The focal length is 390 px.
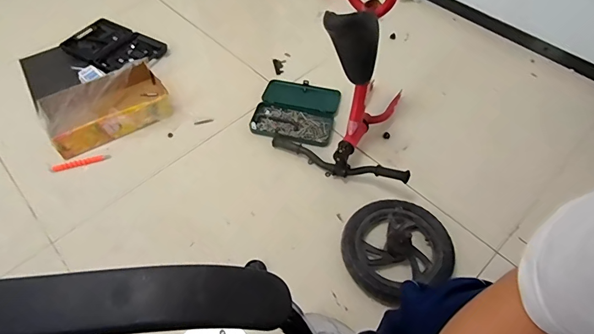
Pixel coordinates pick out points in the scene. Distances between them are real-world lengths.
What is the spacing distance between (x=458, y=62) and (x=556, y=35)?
0.354 m

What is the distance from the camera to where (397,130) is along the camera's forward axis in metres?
1.220

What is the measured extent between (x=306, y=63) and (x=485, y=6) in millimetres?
733

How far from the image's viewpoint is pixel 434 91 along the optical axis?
51.06 inches

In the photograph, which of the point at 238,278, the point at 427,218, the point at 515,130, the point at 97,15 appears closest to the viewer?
the point at 238,278

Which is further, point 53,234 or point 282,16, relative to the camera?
point 282,16

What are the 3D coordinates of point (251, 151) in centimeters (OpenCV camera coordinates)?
(-13.6, -4.6, 115.5)

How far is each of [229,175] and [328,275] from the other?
399 millimetres

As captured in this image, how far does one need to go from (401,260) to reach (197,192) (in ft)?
1.893

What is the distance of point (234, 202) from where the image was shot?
1.078 m

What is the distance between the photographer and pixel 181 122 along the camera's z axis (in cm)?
123.5

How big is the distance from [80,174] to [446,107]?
1.158 meters

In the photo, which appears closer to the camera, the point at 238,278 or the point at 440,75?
the point at 238,278

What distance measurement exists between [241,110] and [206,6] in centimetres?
64.8

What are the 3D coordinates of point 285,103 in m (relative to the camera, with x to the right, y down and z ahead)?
(-0.036, -0.208, 1.263)

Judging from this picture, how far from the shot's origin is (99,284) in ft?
0.916

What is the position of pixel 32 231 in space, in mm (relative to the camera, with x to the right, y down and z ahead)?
(-705, 173, 1034)

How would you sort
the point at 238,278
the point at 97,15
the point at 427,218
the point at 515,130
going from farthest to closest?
1. the point at 97,15
2. the point at 515,130
3. the point at 427,218
4. the point at 238,278

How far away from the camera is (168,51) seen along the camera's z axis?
1.431 metres

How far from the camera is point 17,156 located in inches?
45.85

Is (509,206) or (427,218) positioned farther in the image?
(509,206)

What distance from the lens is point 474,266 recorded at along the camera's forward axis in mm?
985

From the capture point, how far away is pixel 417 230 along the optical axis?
3.260ft
